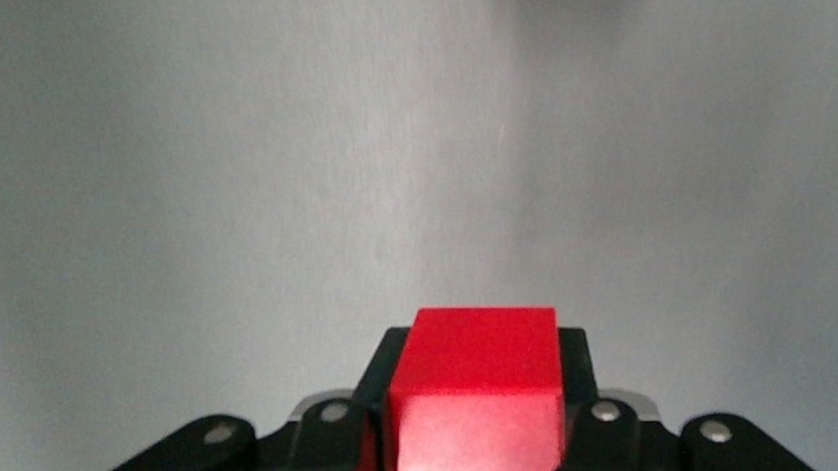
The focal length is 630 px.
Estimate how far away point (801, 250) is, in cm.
28.3
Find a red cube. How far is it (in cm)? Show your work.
Location: (473, 412)
Edge pixels: (388, 420), (564, 420)
Apparent span = 564 - 388 = 176 px
Real span ~ 3.5 cm
Distance from the camera = focal length * real span / apparent span = 630 * 3.5 / 176 = 12.5 cm
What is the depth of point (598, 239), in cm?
27.5
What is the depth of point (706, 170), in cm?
26.0
